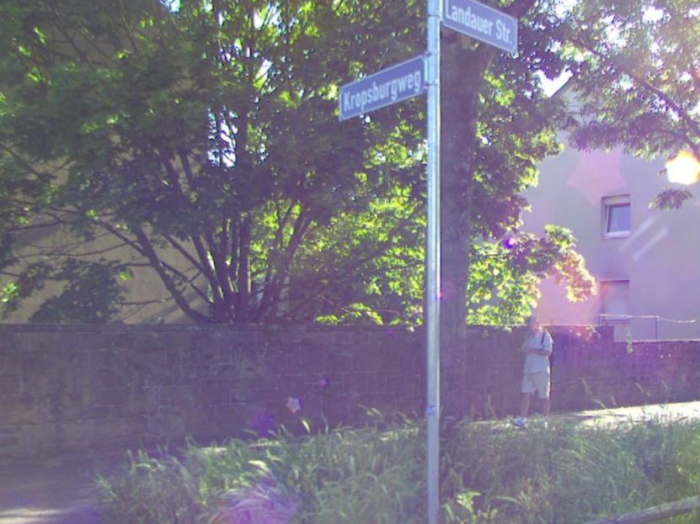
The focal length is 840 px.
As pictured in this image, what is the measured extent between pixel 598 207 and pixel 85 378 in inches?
889

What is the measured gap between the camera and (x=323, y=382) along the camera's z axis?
1141cm

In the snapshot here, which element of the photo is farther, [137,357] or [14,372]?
[137,357]

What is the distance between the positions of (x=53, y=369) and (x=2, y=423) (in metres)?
0.75

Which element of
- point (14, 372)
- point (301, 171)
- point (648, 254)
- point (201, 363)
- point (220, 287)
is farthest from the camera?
point (648, 254)

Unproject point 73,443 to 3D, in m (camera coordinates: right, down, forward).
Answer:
(-3.04, 1.94, 9.09)

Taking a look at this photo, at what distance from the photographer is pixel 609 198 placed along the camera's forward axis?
93.5ft

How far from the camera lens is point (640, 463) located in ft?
20.8

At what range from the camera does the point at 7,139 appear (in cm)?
872

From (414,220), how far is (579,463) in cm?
1171

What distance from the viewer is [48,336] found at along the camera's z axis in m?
8.97

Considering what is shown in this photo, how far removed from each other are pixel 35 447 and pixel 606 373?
36.1ft

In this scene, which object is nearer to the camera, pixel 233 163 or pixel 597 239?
pixel 233 163

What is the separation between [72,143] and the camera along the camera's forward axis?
8790 millimetres

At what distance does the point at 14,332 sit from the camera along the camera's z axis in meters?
8.74

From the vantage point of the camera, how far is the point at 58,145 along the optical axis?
8.99 meters

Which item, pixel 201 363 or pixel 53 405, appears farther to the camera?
pixel 201 363

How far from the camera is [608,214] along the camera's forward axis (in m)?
28.5

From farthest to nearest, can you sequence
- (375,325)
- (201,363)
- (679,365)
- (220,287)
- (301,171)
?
(679,365) → (220,287) → (375,325) → (201,363) → (301,171)

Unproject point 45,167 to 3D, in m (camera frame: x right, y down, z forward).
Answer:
(-3.89, -1.14, 10.83)

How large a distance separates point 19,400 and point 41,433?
0.43 metres

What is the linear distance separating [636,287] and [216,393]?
66.7 ft

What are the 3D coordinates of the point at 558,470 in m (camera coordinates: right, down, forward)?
(1.61, 1.54, 6.29)
